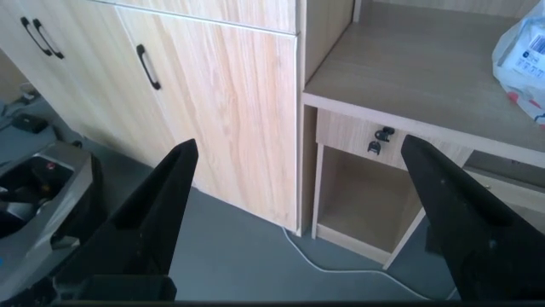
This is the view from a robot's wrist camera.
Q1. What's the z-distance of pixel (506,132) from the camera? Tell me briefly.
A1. Pixel (506,132) lies at roughly 18.0in from the camera.

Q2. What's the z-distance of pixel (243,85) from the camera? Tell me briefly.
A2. Pixel (243,85) lies at roughly 23.8in from the camera.

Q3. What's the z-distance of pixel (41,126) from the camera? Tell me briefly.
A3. Pixel (41,126) lies at roughly 55.8in from the camera.

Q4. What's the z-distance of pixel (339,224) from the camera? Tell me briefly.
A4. Pixel (339,224) lies at roughly 38.7in from the camera.

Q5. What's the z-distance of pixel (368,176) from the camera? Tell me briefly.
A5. Pixel (368,176) lies at roughly 42.3in from the camera.

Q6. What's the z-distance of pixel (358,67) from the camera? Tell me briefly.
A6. Pixel (358,67) lies at roughly 23.2in from the camera.

